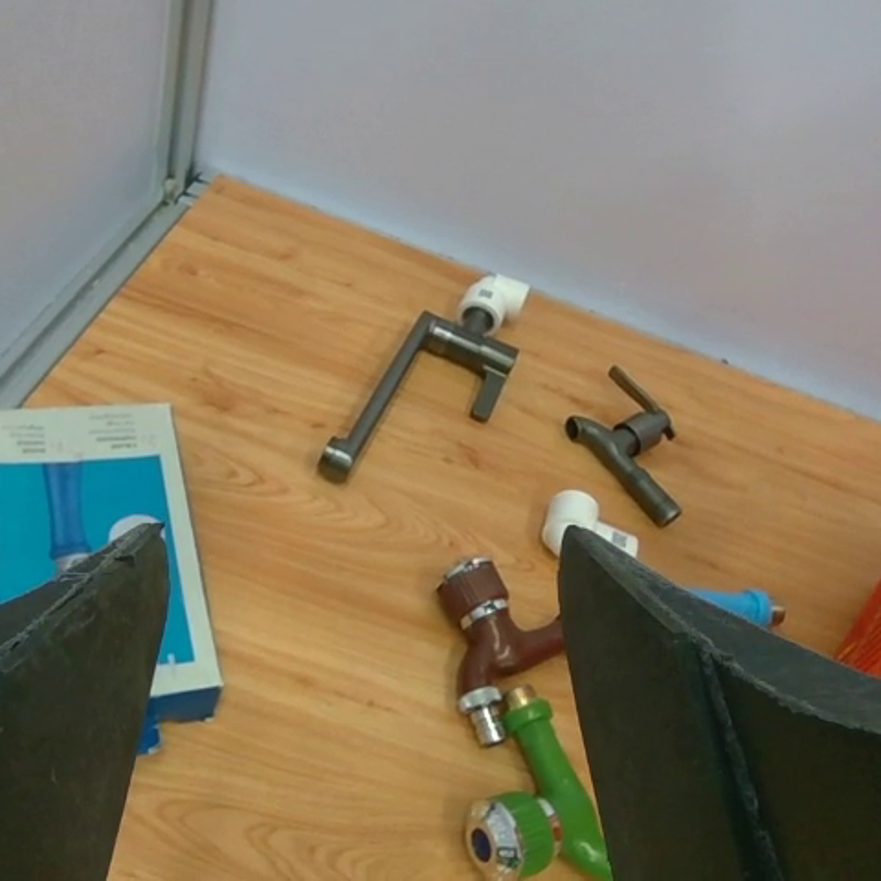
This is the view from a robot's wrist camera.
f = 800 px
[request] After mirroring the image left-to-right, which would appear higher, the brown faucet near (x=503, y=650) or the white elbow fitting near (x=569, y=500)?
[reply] The white elbow fitting
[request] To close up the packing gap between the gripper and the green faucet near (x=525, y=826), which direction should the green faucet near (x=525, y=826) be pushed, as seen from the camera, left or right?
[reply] Left
